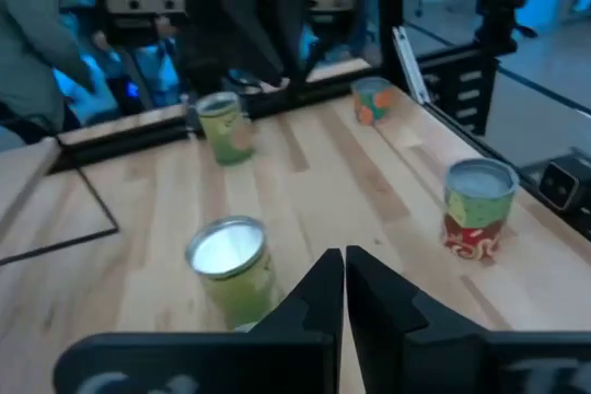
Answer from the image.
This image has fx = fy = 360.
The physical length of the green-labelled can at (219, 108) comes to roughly 11.5cm.
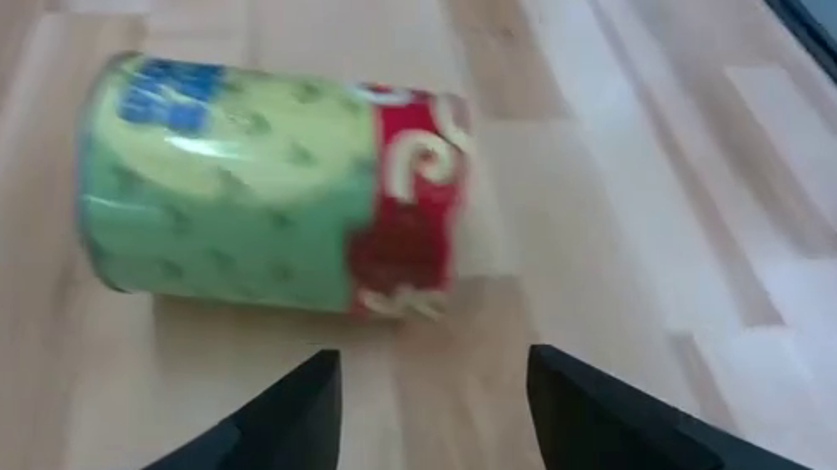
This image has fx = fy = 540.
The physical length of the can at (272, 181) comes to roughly 8.4cm.
